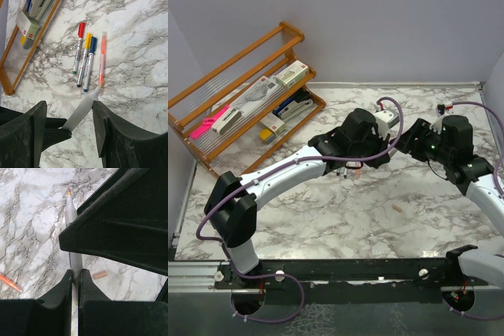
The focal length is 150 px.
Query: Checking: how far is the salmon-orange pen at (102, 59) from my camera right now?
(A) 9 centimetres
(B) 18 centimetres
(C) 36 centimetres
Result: C
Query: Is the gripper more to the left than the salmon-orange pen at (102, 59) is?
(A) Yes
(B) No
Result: A
